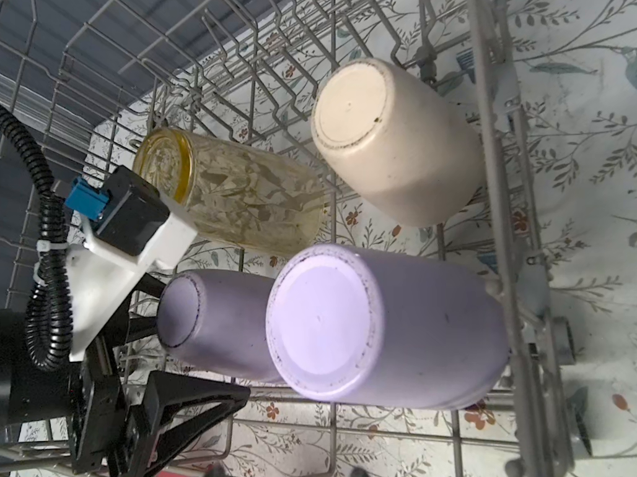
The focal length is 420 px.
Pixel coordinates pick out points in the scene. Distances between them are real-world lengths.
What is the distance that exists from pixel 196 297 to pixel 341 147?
126mm

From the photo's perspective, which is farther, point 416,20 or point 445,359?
point 416,20

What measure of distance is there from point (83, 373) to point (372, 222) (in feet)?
0.821

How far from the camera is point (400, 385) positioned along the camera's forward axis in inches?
6.86

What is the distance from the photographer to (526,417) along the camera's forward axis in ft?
0.435

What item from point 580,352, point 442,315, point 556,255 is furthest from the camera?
point 556,255

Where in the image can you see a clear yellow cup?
(227, 192)

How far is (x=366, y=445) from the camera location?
31.7cm

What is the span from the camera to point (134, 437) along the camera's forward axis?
21.0cm

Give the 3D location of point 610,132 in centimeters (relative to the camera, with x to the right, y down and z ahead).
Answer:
(18.8, -6.4, 28.9)

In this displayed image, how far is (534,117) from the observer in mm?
321

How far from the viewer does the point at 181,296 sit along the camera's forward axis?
0.868 feet

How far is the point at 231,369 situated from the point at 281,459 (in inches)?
5.28

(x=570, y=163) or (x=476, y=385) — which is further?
(x=570, y=163)

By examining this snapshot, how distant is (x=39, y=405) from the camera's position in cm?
20.7

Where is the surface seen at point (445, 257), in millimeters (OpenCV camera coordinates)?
(95, 14, 327)

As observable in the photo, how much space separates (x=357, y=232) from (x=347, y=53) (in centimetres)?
19.7

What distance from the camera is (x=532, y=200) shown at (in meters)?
0.296
